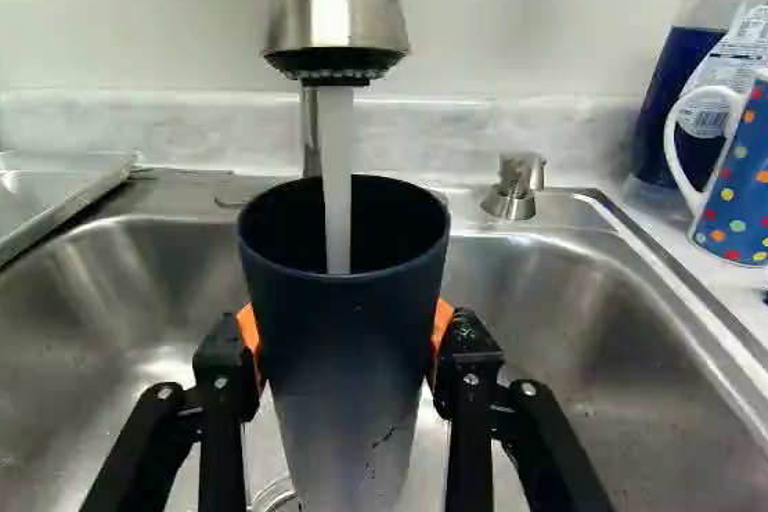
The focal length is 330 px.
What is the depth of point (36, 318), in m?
0.297
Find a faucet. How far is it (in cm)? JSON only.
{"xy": [335, 29], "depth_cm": 9.8}
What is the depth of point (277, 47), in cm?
10.4
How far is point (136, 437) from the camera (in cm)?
10.3
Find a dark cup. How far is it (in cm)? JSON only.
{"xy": [345, 338], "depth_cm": 9.8}
